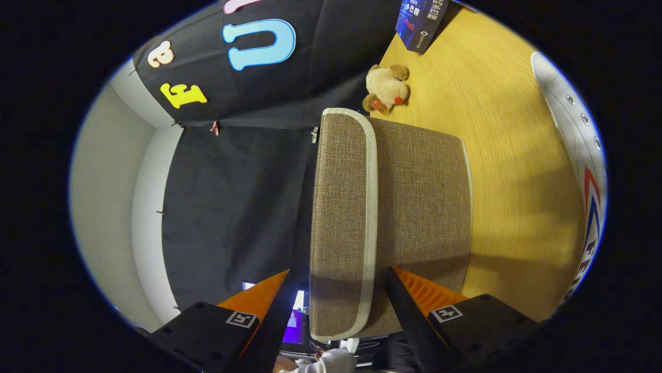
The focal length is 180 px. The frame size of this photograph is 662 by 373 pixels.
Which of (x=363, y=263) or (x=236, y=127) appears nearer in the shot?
(x=363, y=263)

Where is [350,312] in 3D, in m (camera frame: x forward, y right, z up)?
(0.115, 0.014, -0.115)

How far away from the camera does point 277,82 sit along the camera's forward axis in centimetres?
76.7

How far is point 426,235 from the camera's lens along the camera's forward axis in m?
0.144

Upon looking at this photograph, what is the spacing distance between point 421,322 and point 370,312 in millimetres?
80

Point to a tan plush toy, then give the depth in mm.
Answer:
[388, 86], 351 mm

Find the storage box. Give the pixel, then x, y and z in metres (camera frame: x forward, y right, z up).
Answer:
(421, 207), at (0.149, 0.079, -0.020)

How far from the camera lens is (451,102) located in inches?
8.21

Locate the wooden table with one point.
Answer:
(511, 156)

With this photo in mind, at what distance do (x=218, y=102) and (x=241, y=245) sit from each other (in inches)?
39.33

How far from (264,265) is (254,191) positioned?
0.490 meters

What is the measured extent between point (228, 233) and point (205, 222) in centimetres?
19.1

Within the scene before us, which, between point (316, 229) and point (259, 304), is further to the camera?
point (316, 229)

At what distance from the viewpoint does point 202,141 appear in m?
1.053

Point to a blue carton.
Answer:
(421,14)

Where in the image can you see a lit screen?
(294, 325)

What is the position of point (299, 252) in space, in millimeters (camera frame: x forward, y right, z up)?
(947, -178, -414)

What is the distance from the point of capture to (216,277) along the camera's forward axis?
0.870 metres

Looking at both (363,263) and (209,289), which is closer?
(363,263)

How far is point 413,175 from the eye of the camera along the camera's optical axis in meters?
0.154

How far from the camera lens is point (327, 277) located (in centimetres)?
12.1

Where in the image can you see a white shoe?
(581, 150)

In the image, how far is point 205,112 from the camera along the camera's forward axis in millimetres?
950
